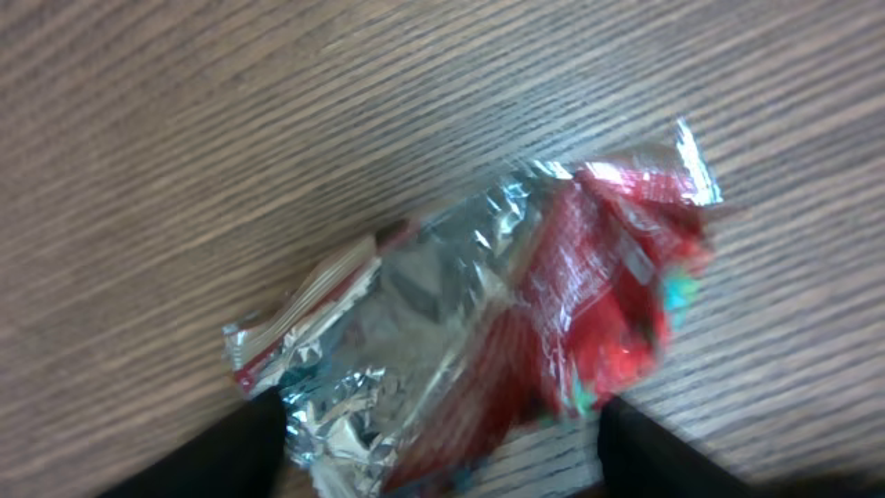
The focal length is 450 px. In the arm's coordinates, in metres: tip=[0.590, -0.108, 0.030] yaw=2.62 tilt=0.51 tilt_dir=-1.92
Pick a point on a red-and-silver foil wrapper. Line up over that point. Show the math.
Red-and-silver foil wrapper: pixel (492, 310)
Going straight down, the gripper lands at: (446, 390)
Error right in the picture ≈ 0.011 m
Error up in the picture ≈ 0.019 m
Picture right, in the arm's axes = (cos(yaw), sin(yaw)) = (cos(2.62), sin(2.62)) = (-0.867, 0.498)
Picture up, in the arm's axes = (-sin(yaw), cos(yaw)) = (-0.498, -0.867)
Move = error right × picture right + error up × picture up = 0.011 × (-0.867, 0.498) + 0.019 × (-0.498, -0.867) = (-0.019, -0.011) m
Target = tip + move = (0.590, -0.108) + (-0.019, -0.011) = (0.571, -0.119) m
Length of the move = √((-0.019)² + (-0.011)²) = 0.022 m
Lined up before the move (within 0.02 m)? 0.022 ≥ 0.02, so no
